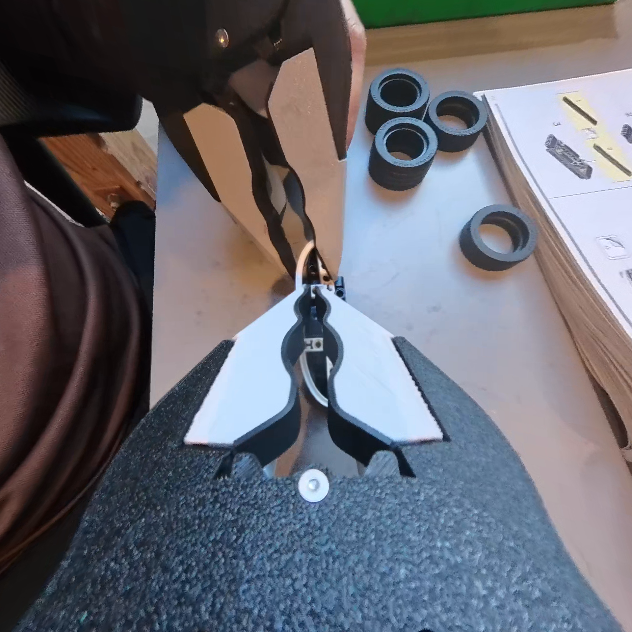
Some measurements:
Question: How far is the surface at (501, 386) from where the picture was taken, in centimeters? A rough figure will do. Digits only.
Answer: 16

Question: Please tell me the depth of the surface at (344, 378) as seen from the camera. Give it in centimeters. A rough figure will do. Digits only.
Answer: 8

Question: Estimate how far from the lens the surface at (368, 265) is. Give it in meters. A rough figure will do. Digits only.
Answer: 0.18

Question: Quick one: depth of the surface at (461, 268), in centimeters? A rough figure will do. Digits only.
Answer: 18

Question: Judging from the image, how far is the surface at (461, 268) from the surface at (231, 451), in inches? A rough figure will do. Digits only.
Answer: 7

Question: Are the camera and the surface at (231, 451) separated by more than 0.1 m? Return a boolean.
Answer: False

